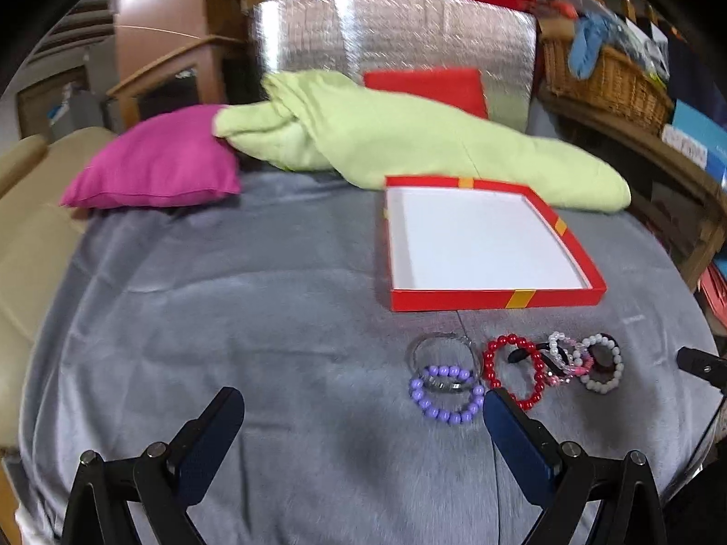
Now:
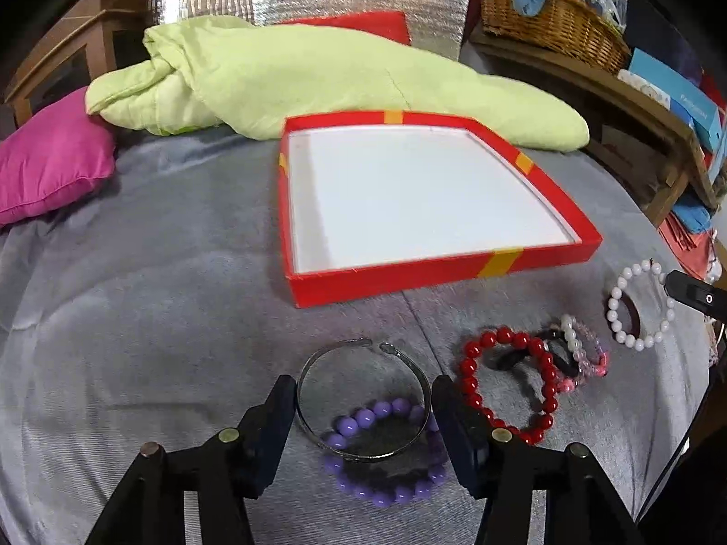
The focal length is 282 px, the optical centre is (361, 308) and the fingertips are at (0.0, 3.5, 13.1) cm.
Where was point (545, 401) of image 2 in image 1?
[536, 384]
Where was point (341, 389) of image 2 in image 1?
[417, 357]
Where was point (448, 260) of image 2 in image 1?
[487, 292]
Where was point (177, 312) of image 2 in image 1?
[312, 301]
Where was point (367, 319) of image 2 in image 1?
[433, 323]
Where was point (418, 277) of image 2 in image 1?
[467, 301]
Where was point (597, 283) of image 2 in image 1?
[599, 320]
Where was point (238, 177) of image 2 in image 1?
[350, 217]
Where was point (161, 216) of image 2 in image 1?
[289, 235]
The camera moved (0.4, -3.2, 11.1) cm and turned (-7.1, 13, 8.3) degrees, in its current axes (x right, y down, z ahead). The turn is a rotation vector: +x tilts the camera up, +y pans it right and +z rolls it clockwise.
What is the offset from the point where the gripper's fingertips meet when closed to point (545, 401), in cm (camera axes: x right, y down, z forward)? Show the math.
Match in image 1: (536, 384)
Lens distortion: significant, but it mostly cancels in the depth
With the camera's turn undone = (536, 384) rotated by (7.1, -13, -8.3) degrees = (460, 323)
Shift in x = 460 - 545 = -85 px
Pixels from centre = 460 - 361 = 99 px
Depth = (focal length * move right - pixels from centre * move ahead) / shift = (282 * 0.4 - 99 * 11.1) / (-85) = (112.8 - 1098.9) / (-85) = -986.1 / (-85) = 11.6 cm
Right of the camera ≈ 9.4 cm
Down from the camera ≈ 4.8 cm
Offset = (right, down, depth) - fingertips = (9.4, 4.8, 11.6) - (0.0, 3.5, 13.1) = (9.4, 1.3, -1.5) cm
Between the fingers? no
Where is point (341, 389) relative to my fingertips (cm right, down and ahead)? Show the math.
Match in image 1: (417, 357)
Lens distortion: small
With the camera's turn undone = (417, 357) rotated by (7.1, -13, -8.3) degrees = (356, 317)
Shift in y = 317 - 389 = -72 px
Pixels from centre = 317 - 308 = 9 px
Depth = (focal length * move down - pixels from centre * move ahead) / shift = (282 * (-3.2) - 9 * 11.1) / (-72) = (-902.4 - 99.9) / (-72) = -1002.3 / (-72) = 13.9 cm
Right of the camera = (x - centre x) * depth / focal length = (341 - 361) * 13.9 / 282 = -1.0 cm
Down from the camera = (y - centre y) * depth / focal length = (389 - 308) * 13.9 / 282 = 4.0 cm
Offset = (right, down, depth) - fingertips = (-1.0, 4.0, 13.9) - (0.0, 3.5, 13.1) = (-1.0, 0.5, 0.8) cm
Between the fingers? maybe
